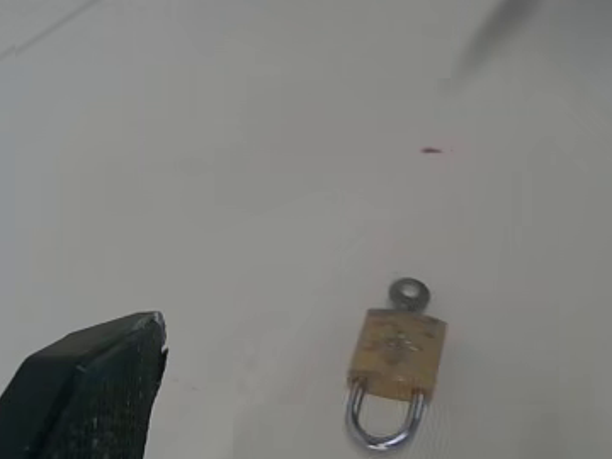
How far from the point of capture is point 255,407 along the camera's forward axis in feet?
0.621

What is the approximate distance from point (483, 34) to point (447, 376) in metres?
0.179

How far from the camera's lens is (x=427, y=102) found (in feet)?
0.906

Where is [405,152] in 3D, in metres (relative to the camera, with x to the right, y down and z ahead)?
(0.038, -0.029, 0.257)

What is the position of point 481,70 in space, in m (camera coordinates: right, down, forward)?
(0.075, -0.067, 0.286)

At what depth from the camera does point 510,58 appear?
0.288 m

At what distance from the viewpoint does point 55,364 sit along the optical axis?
0.074 m

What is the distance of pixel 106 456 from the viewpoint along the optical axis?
77 mm

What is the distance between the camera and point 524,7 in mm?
314

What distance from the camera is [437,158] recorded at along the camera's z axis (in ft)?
0.824

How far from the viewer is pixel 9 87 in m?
0.341

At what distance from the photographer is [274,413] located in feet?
0.614

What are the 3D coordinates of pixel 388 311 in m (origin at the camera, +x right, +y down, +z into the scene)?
(0.025, 0.025, 0.202)

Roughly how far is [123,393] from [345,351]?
0.392ft
